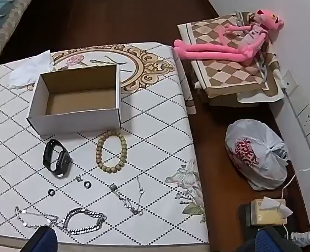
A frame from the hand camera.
(1) does the camera sit more than 20 cm from the patterned table at (5, 138)
Solution: Yes
(2) the camera and the open cardboard box at (77, 101) more than 20 cm apart?
Solution: Yes
(3) Which of the two, the spot at (273, 217) or the black wristband at (57, 158), is further from the camera?
Solution: The spot at (273, 217)
(4) Let me know the depth of the white plastic bag at (258, 153).
Solution: Around 75.8 cm
(5) From the viewpoint of this shot, is the power strip at (308, 118) under 150 cm away?
Solution: Yes
